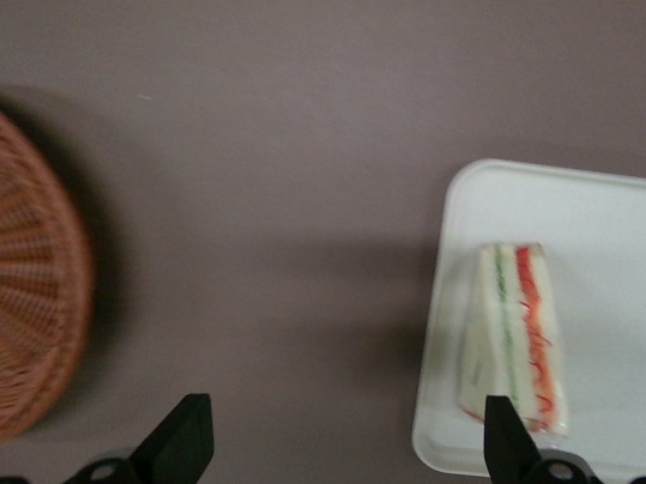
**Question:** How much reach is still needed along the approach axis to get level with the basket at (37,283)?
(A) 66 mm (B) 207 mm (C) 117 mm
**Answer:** B

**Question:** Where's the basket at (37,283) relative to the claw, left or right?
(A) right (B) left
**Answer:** B

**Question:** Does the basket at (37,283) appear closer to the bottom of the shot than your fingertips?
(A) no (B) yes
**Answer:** A

